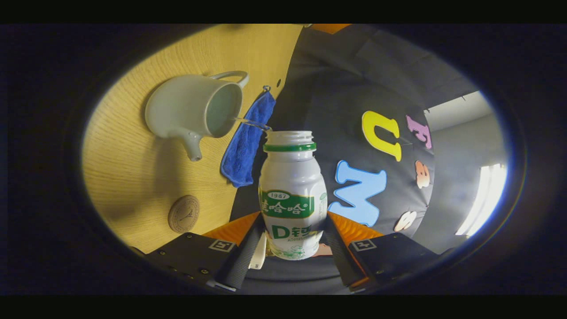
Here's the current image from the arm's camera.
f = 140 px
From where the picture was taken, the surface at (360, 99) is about 45.4 centimetres away.
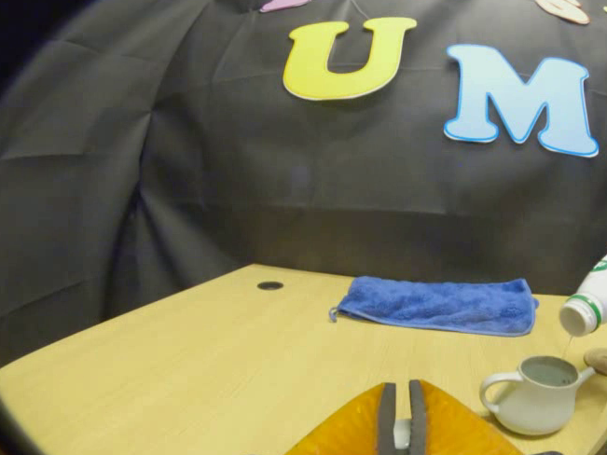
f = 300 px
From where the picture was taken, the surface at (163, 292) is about 85.4 centimetres away.
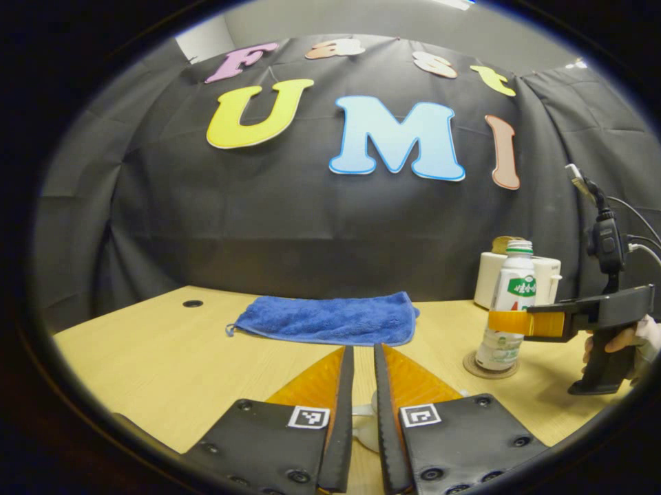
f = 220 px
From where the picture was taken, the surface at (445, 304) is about 57.5 centimetres away.
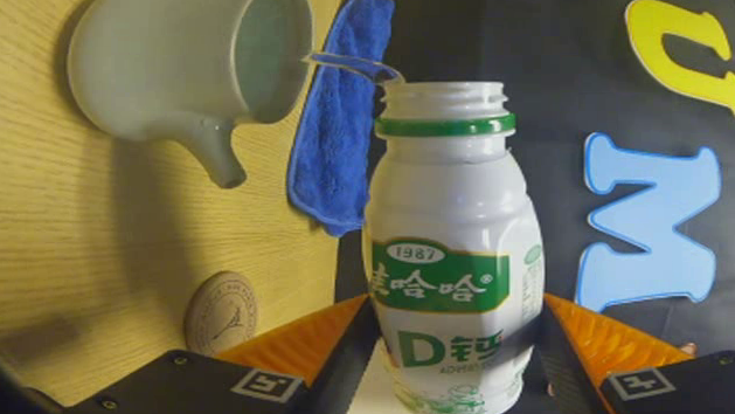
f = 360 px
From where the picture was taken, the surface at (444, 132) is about 9.1 centimetres away.
